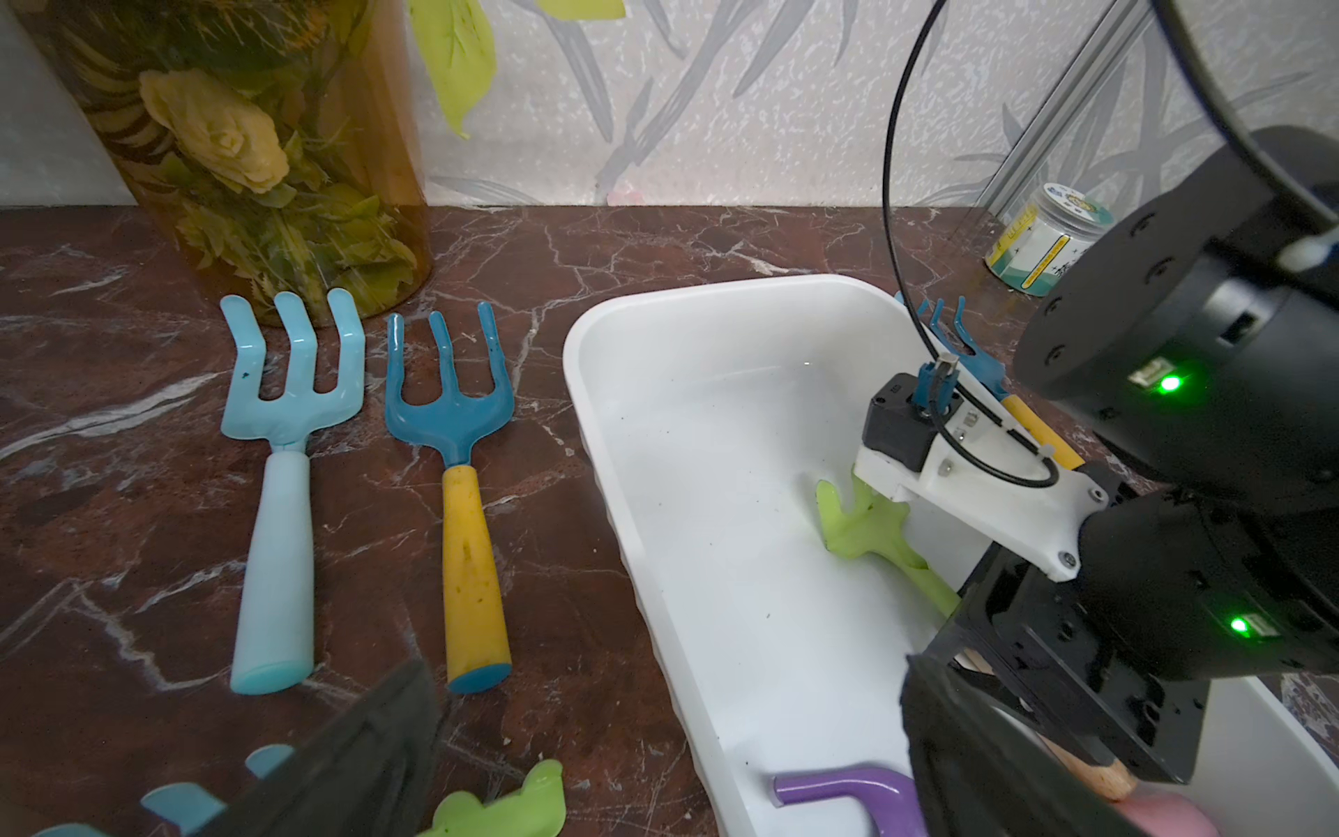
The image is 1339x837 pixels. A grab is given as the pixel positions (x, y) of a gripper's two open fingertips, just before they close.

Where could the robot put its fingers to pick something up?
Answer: [[420, 585], [517, 557]]

